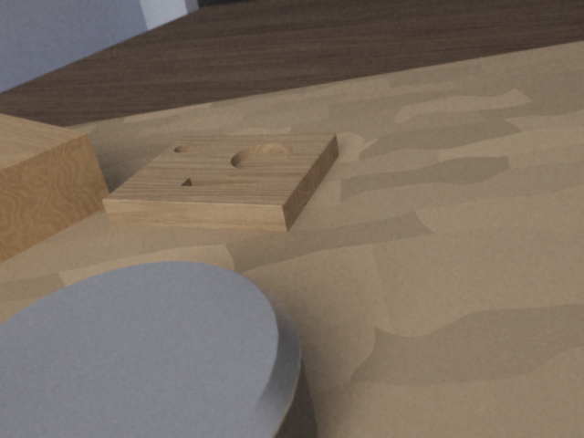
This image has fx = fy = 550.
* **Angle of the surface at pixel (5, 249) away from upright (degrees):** 0°
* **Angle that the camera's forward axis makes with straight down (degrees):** 61°
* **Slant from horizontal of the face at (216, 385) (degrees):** 0°
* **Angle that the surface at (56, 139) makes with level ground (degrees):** 0°
